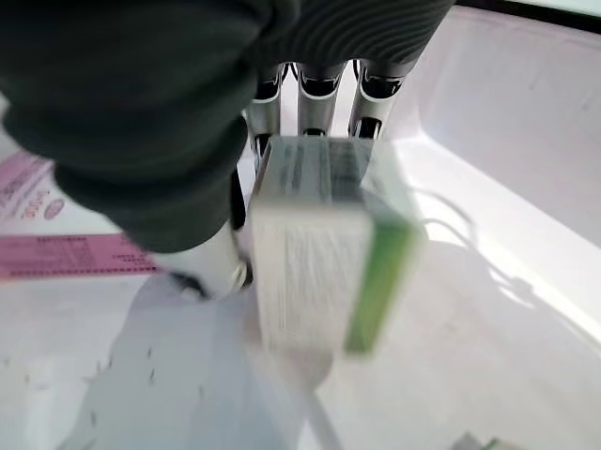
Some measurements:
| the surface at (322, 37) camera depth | 57 millimetres. |
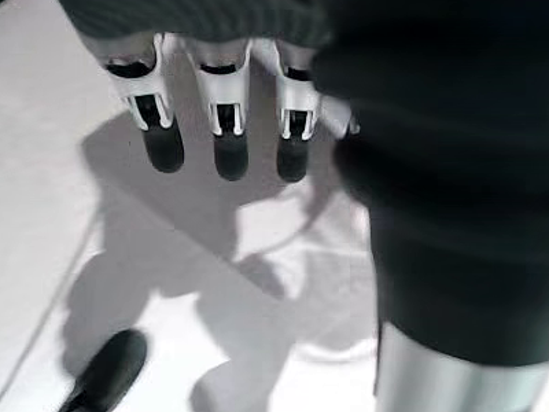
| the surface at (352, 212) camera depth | 743 millimetres. |
